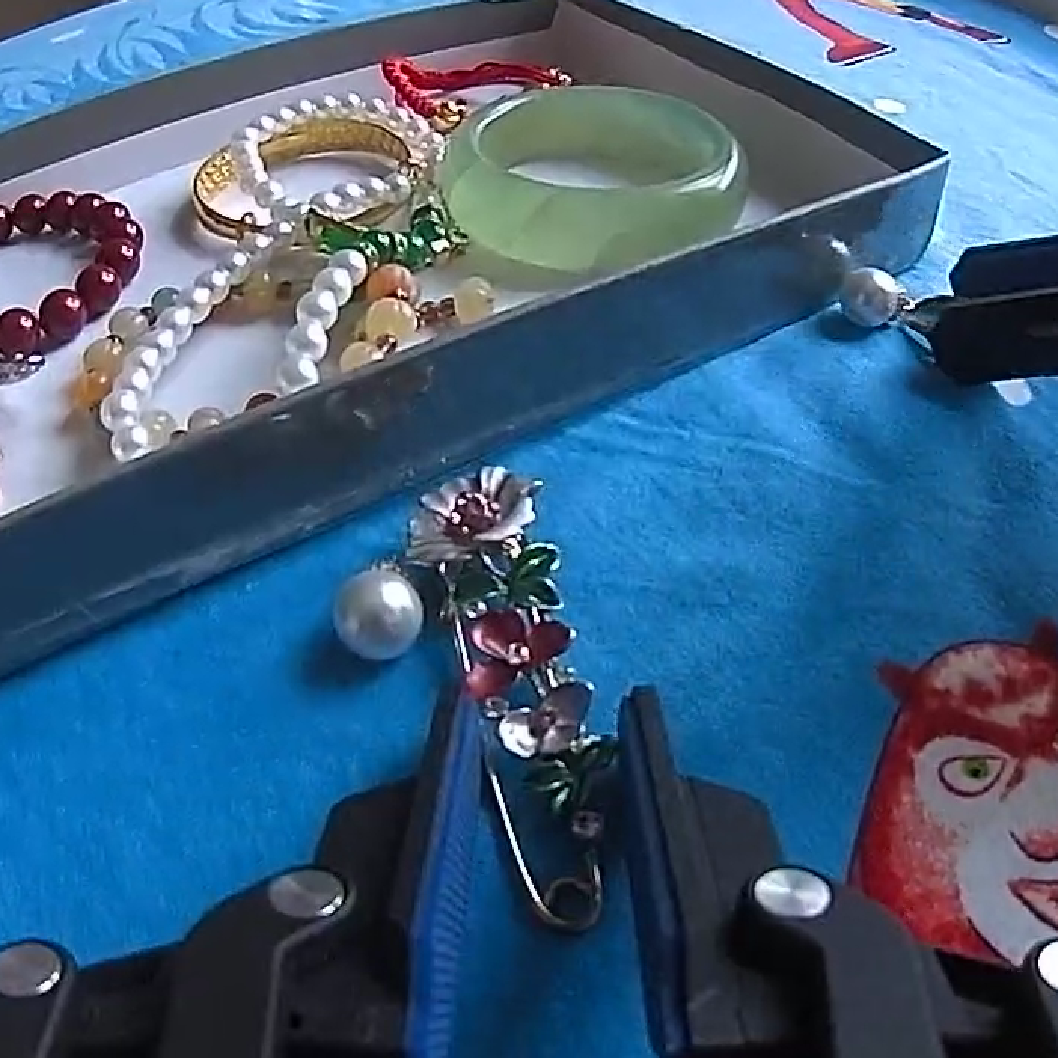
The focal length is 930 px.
> Is the pearl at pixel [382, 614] more than 0.03 m wide from edge to edge? Write 1 for yes and 0 for no.
0
> Imagine sliding the flower brooch at pixel [473, 552] to where the pearl at pixel [382, 614] is: how far left/right, up/down and forward/back does it go, by the camera's axes? Report lengths in metres.
Left: 0.013 m, down: 0.009 m, back: 0.010 m
